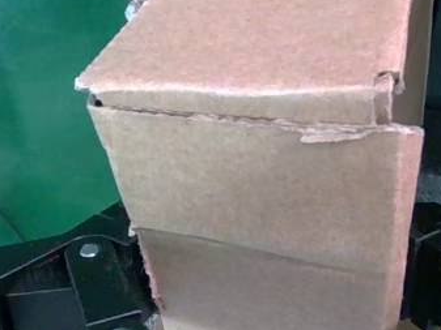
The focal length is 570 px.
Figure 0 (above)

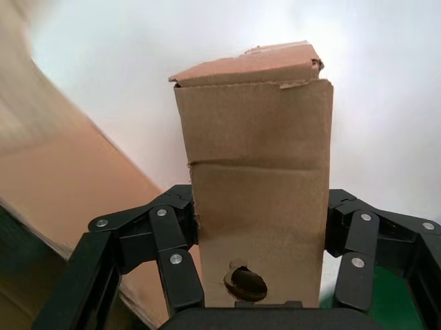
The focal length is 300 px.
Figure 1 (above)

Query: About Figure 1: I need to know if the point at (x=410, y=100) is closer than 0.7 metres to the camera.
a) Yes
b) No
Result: a
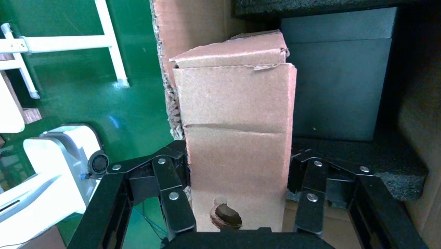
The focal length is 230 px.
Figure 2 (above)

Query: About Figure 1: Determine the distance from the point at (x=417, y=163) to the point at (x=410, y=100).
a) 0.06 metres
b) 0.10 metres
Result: b
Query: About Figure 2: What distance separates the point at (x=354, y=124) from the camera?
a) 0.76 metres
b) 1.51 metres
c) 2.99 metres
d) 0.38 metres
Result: d
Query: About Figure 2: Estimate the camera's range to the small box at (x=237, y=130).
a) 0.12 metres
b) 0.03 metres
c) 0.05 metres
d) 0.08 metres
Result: a
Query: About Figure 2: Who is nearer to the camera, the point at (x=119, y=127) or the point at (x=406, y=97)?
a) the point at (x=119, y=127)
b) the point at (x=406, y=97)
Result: b
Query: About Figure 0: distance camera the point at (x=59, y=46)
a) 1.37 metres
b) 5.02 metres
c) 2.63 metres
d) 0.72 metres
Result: a
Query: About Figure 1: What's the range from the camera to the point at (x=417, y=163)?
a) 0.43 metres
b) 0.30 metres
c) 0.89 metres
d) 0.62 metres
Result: a
